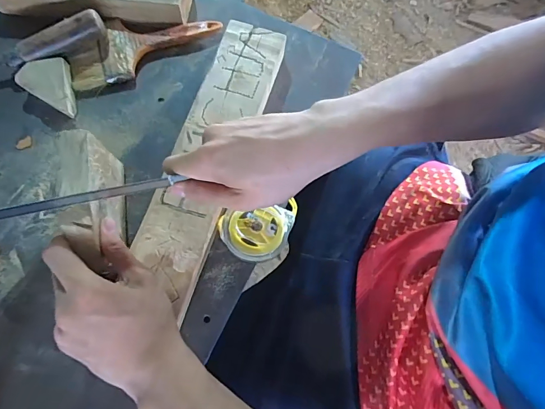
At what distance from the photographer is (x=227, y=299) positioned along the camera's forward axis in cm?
38.4

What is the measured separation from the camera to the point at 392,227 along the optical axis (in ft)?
1.372

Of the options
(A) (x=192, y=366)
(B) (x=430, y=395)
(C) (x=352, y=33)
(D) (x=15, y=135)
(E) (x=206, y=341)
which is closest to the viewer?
(A) (x=192, y=366)

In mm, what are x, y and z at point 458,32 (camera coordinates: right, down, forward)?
(753, -696, 1530)

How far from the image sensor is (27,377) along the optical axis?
0.353m

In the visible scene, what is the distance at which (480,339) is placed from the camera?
31.1 cm

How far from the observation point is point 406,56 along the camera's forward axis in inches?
57.00

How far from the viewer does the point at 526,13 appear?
60.69 inches

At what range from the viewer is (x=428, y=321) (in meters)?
0.347

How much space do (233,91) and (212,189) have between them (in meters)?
0.169

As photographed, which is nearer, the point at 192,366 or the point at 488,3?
the point at 192,366

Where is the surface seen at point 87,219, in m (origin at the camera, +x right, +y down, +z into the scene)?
(-0.147, 0.012, 0.299)

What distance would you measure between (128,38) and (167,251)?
0.282m

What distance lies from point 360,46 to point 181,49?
117.0cm

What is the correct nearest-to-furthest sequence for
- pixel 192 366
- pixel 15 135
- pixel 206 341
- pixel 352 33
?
pixel 192 366, pixel 206 341, pixel 15 135, pixel 352 33

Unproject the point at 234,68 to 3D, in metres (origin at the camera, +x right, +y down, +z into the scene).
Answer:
(-0.044, -0.156, 0.434)

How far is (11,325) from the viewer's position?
0.366m

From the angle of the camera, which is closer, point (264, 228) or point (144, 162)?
point (264, 228)

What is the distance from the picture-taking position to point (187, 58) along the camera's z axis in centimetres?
47.9

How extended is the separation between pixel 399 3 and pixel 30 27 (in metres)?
1.467

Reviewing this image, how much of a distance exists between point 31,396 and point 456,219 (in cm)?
44.5

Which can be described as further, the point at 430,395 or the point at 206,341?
the point at 206,341

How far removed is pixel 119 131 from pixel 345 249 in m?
0.292
